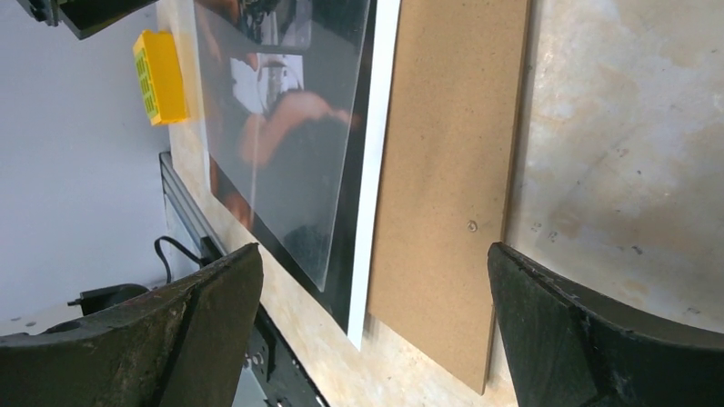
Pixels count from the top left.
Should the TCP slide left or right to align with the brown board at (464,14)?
It's right for the brown board at (464,14).
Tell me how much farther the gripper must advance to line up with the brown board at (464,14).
Approximately 6.9 cm.
